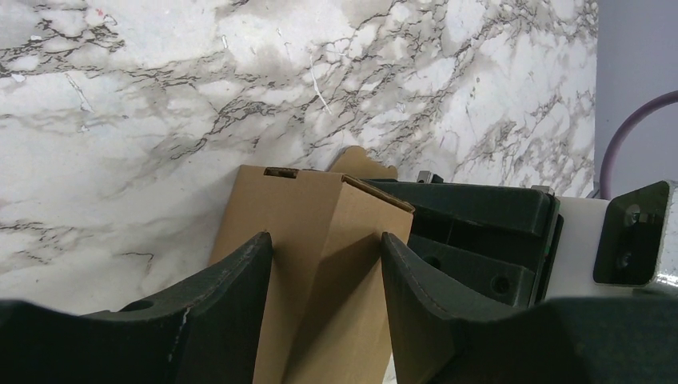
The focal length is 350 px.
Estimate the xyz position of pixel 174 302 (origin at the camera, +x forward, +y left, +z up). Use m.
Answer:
(0.076, 0.037, -0.023)

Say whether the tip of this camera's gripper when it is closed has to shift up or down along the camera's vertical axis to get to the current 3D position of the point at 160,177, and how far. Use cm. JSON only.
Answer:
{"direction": "up", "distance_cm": 2.8}

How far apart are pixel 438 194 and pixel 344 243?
0.221 ft

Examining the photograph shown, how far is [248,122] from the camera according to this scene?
0.661 ft

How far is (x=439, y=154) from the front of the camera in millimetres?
325

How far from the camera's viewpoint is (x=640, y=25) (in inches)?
20.88

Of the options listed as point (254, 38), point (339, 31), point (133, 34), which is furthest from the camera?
point (339, 31)

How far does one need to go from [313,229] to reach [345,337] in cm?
4.8

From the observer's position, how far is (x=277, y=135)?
0.215 meters

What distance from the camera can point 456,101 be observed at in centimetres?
33.1

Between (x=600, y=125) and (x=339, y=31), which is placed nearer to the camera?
(x=339, y=31)

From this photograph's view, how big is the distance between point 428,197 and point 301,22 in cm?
13.4

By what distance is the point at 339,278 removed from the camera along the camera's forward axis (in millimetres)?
139

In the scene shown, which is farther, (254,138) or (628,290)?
(254,138)

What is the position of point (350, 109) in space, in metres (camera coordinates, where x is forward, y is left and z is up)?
(0.249, -0.006, 0.062)

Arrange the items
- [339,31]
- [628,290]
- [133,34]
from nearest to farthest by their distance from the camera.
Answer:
[628,290], [133,34], [339,31]

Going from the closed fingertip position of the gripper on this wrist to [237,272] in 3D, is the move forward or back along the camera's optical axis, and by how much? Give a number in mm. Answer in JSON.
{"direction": "back", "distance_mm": 50}

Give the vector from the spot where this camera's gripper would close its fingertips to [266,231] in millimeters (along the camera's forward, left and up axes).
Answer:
(13, 28, 2)

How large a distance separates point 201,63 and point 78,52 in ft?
0.171

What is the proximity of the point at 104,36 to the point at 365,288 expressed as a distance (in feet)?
0.528

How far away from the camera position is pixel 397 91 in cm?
27.7

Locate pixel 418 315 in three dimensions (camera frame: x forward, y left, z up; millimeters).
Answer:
(80, -18, -28)

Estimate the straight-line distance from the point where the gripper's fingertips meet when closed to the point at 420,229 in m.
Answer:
0.076

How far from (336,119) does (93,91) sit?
0.457 feet

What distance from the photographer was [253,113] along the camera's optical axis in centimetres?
20.3

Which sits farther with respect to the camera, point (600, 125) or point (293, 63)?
point (600, 125)

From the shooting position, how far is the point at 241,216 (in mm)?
183
